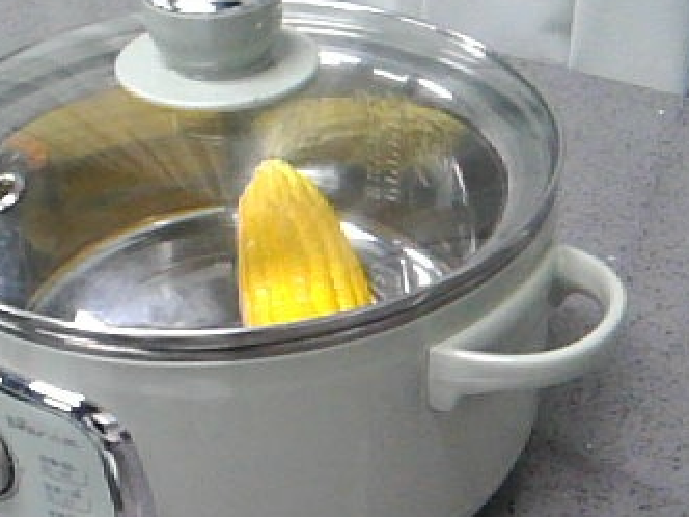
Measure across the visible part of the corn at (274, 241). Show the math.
Real span ≈ 4.2 cm
Endpoints: (238, 249), (340, 228)
Span in the image = √((340 - 238)² + (249 - 228)²) = 104 px
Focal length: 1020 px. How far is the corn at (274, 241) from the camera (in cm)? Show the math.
Depth = focal length × real span / span in the image = 1020 × 4.2 / 104 = 41.2 cm
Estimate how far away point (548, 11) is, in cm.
69.6
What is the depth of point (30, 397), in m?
0.307
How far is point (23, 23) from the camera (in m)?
0.816
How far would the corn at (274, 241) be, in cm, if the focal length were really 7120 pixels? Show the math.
Depth = focal length × real span / span in the image = 7120 × 4.2 / 104 = 287.5 cm
